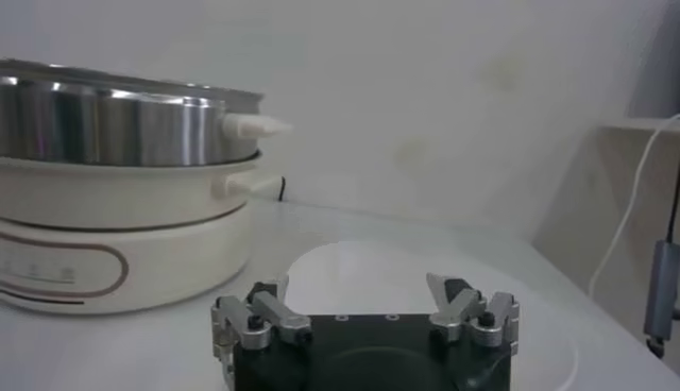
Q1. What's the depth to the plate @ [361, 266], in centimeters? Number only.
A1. 48.0

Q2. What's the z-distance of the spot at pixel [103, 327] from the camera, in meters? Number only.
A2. 0.320

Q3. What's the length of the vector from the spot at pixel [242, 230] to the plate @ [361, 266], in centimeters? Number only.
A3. 16.6

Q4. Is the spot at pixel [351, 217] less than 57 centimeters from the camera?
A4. No.

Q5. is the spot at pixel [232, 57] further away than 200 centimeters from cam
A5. No.

